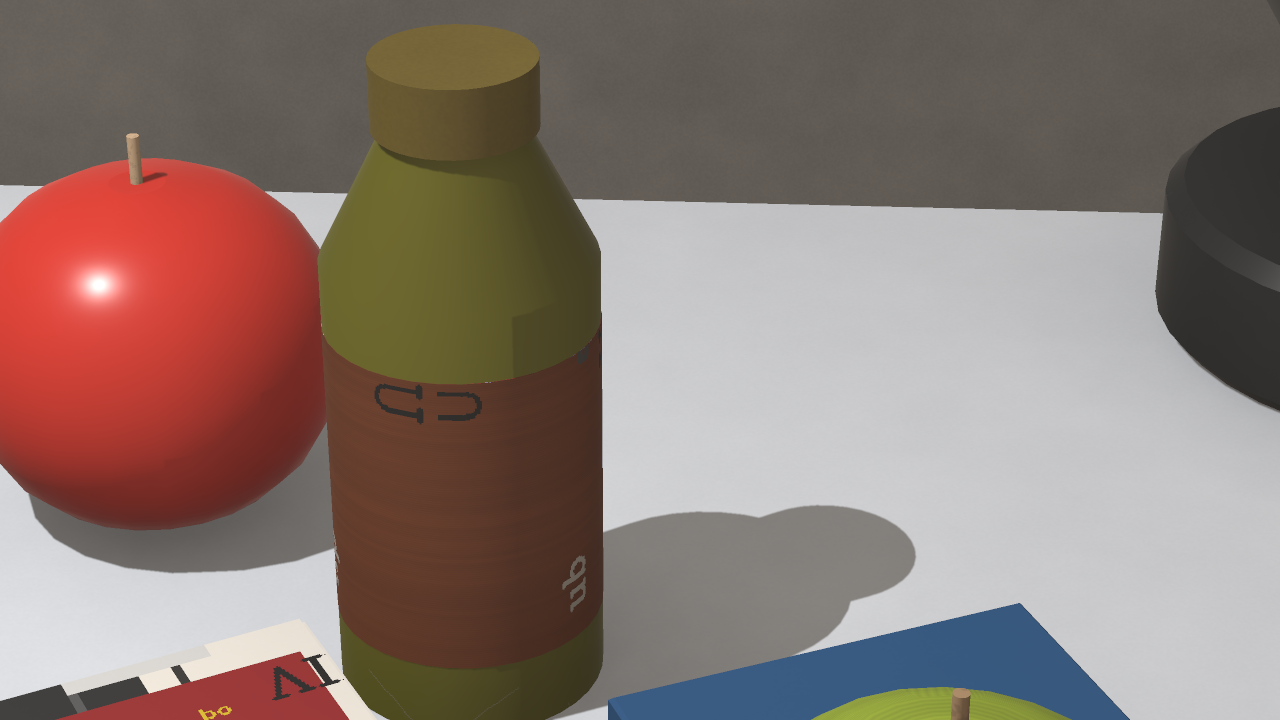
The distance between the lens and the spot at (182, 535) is 58 centimetres.
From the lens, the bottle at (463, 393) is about 48 centimetres away.
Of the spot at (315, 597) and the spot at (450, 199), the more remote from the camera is the spot at (315, 597).
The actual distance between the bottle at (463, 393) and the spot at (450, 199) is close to 3 centimetres.
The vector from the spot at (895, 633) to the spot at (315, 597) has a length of 12 centimetres.
